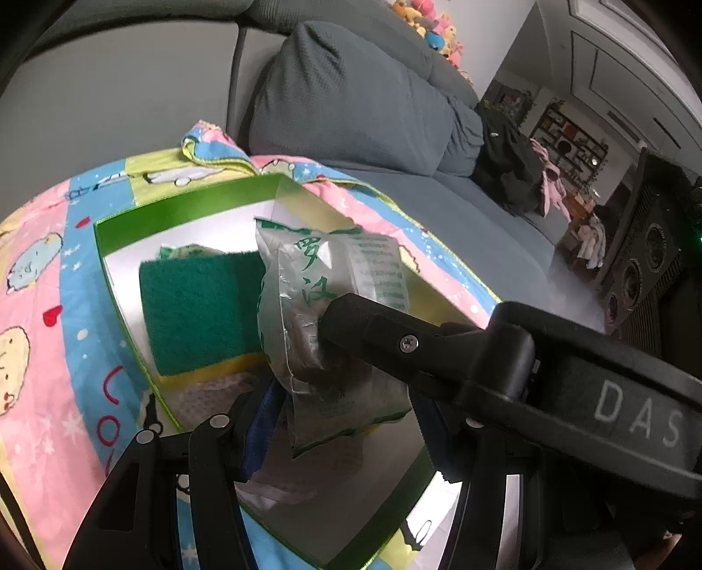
In this image, which is closer: the surface at <170, 345> or the surface at <288, 473>? Tell me briefly. The surface at <170, 345>.
At which pixel can you see an open green box, and how far away, in millimetres? <184, 206>, 199 mm
Please verify whether the lens is less than 1100 mm from the surface at <514, 234>. Yes or no? Yes
Looking at this photo, is the surface at <532, 272> farther from the camera than the grey sofa @ <360, 97>? Yes or no? Yes
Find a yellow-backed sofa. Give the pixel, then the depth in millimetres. I can't find the yellow-backed sofa in this picture.
